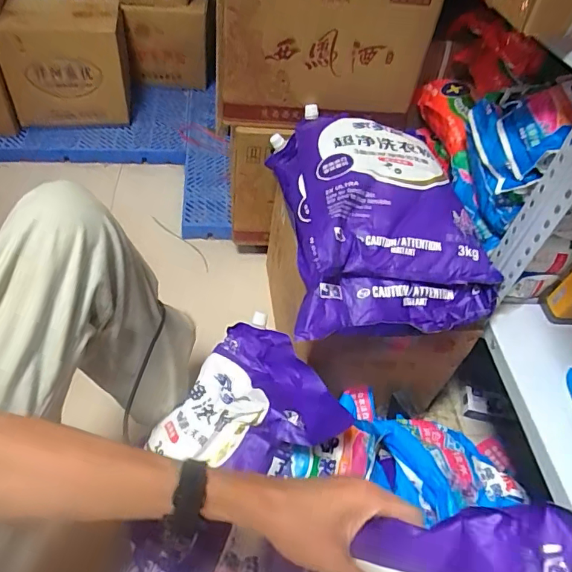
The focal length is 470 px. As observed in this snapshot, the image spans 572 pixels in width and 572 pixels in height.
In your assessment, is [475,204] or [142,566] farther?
[475,204]

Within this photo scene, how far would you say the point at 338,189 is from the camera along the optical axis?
2.302 feet

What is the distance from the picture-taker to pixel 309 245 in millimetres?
746

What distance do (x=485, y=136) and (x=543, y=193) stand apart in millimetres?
172

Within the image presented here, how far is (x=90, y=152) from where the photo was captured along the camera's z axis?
135.0cm

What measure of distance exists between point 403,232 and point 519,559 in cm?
45.7

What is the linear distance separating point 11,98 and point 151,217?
568mm

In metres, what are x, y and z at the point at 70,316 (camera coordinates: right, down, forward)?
(-0.213, 0.029, 0.452)

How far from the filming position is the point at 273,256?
104.1 centimetres

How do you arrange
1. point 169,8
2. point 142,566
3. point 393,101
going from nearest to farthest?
point 142,566, point 393,101, point 169,8

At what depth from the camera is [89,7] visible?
1292 mm

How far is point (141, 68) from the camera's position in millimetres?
1484

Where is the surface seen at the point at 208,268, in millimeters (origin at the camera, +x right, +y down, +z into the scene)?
(-199, -46, 1184)

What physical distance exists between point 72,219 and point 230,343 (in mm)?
403

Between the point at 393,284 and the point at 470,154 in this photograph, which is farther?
the point at 470,154

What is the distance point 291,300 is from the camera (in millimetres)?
929

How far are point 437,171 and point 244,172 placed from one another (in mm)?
404

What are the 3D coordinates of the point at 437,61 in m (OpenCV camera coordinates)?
(0.332, -0.494, 1.027)

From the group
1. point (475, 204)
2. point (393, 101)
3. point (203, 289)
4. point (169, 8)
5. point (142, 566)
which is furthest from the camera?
point (169, 8)

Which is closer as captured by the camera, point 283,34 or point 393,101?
point 283,34

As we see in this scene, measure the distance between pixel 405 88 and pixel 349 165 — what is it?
0.290 m

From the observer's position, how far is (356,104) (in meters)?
0.912

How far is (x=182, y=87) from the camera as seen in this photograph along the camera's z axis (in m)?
1.545
